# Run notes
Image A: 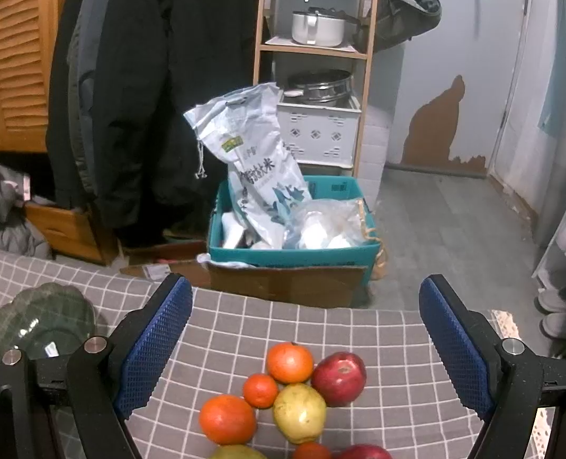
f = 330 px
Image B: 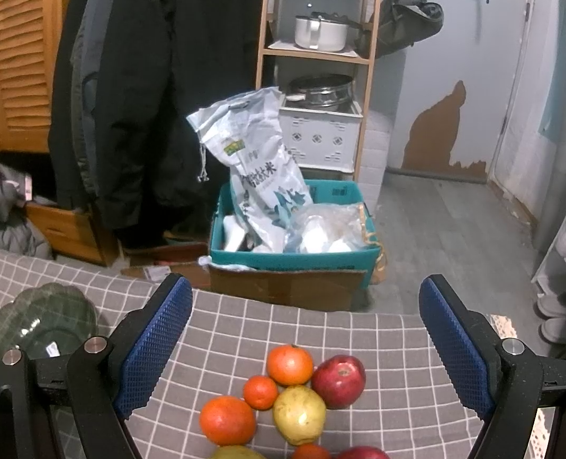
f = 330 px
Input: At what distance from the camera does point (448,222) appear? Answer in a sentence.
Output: Point (448,222) sits about 139.1 cm away.
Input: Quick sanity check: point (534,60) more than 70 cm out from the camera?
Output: Yes.
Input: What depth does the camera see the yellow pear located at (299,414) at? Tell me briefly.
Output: Around 33.1 cm.
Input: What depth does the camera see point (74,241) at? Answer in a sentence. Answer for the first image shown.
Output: Point (74,241) sits about 96.2 cm away.
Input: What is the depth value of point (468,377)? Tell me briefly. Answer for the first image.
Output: About 7.1 cm.
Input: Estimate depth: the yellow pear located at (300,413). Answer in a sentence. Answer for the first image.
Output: That's 32.8 cm.
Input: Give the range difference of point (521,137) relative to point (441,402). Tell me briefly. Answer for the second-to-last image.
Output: Estimated 101.3 cm.
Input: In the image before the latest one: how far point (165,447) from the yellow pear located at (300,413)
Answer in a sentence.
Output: It's about 17.3 cm.
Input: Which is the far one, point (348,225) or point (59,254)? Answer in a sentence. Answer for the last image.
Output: That's point (59,254).
